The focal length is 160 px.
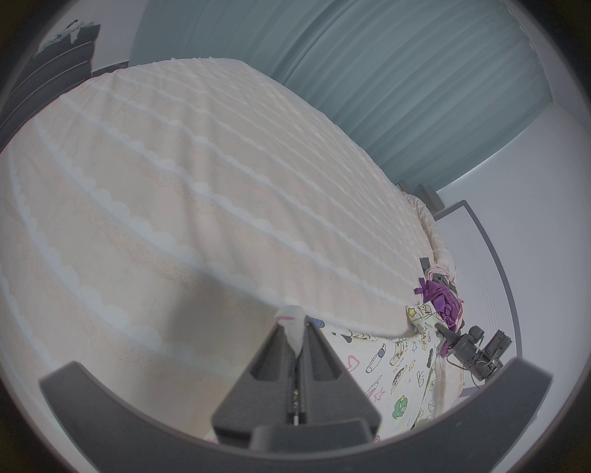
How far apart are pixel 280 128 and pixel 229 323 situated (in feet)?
1.378

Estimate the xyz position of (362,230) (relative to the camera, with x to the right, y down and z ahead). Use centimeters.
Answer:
(15.4, -1.4, 34.9)

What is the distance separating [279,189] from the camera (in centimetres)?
24.3

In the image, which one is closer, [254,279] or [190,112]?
[254,279]

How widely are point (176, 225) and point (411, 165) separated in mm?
1697

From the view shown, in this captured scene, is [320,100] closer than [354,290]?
No

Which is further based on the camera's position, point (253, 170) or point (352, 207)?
point (352, 207)

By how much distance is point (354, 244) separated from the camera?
30.1 cm

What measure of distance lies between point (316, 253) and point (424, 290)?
1.597 feet

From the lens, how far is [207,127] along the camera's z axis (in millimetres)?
213

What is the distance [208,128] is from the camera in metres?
0.213

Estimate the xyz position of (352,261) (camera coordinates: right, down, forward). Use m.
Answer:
(0.101, 0.043, 0.271)

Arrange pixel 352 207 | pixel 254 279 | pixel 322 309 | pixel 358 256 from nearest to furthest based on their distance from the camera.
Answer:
pixel 254 279 < pixel 322 309 < pixel 358 256 < pixel 352 207

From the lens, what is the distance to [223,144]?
0.218 metres

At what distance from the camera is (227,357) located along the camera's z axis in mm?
107

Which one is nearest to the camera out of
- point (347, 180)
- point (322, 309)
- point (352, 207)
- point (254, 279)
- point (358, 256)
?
point (254, 279)

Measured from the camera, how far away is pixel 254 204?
20.0 cm

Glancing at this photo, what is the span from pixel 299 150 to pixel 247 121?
13.7 centimetres

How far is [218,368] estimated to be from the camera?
99 mm

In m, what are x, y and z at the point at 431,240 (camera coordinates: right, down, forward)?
(0.894, 0.022, 0.850)

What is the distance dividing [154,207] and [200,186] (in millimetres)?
57

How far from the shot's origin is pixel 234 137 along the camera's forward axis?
0.240m

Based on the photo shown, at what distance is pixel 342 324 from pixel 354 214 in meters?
0.249
